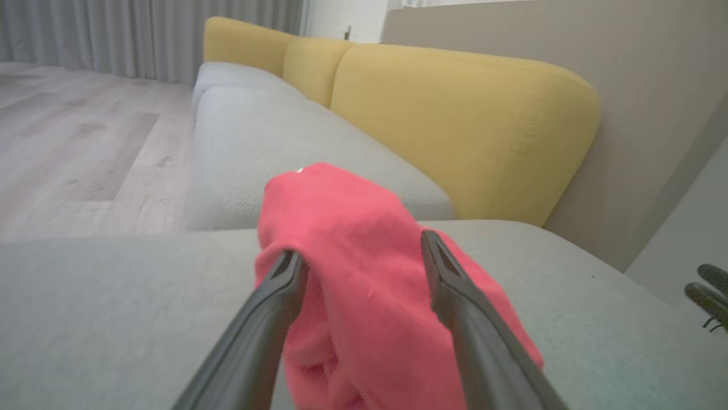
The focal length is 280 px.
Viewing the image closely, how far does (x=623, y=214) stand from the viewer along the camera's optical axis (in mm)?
669

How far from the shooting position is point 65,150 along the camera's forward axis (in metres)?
1.093

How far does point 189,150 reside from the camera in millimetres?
1371

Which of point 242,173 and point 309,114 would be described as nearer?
point 242,173

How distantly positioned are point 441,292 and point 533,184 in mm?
715

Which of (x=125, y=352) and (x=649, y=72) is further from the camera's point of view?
(x=649, y=72)

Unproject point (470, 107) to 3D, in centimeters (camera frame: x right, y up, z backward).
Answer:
(26.9, 28.0, -70.1)

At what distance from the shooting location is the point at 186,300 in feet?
0.660

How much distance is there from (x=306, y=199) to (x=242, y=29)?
2.679 metres

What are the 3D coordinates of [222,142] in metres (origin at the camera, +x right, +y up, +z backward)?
(-0.311, 0.165, -0.605)

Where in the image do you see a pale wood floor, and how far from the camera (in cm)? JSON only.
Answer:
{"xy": [73, 142], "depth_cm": 116.8}

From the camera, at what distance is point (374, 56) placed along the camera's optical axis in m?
1.124

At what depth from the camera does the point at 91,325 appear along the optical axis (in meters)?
0.167

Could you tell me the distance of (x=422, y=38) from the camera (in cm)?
131.0

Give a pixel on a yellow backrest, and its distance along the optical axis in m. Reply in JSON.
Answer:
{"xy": [455, 126], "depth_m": 0.739}

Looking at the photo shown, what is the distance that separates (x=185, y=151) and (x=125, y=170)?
12.61 inches

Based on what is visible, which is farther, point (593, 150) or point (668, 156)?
point (593, 150)

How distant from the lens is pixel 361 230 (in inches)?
4.43

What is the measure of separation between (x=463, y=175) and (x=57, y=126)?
1.873 metres
